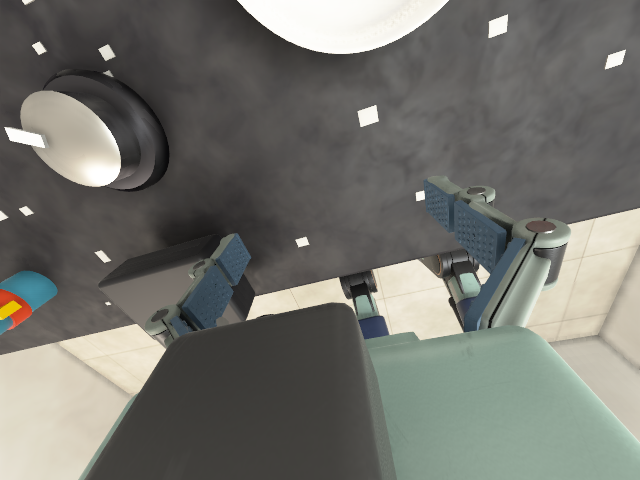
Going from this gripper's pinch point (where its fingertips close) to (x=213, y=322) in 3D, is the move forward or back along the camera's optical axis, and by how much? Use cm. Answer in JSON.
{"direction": "back", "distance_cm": 4.2}

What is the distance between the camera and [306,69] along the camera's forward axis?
0.204 metres

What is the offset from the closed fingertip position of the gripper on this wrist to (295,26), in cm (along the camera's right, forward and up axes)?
(-2.4, -0.6, 14.1)

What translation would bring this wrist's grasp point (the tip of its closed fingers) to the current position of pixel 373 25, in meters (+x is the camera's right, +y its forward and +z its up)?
(0.033, -0.001, 0.146)

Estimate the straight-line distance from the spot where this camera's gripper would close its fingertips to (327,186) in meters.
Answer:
0.098

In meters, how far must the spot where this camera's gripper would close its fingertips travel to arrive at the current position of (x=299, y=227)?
0.118

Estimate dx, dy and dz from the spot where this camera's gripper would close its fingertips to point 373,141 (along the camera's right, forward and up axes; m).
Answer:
(0.048, 0.062, 0.087)

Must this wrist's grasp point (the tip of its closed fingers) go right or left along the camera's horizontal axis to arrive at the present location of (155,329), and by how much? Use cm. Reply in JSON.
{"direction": "left", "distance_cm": 8.3}

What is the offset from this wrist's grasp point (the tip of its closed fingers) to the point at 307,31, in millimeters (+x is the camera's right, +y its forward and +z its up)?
(-16, -3, 139)

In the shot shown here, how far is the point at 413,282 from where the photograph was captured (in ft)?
4.149

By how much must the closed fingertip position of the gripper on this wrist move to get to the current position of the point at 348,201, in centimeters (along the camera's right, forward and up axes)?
(2.7, 9.5, 3.1)

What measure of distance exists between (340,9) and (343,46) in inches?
1.80

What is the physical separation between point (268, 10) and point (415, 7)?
0.329 feet

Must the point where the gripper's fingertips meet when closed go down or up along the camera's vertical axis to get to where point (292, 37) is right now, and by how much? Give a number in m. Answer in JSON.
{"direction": "up", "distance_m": 0.119}

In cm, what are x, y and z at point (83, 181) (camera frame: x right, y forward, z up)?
(-21.8, 21.2, 5.4)

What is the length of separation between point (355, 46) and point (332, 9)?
5.0cm

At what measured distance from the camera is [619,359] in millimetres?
1330

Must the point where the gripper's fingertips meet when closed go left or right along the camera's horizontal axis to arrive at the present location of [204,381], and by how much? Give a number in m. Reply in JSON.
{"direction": "left", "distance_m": 0.021}

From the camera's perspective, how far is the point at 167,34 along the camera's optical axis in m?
0.193

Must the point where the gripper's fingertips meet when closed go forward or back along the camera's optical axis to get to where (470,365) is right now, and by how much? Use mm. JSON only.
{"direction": "back", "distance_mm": 132}
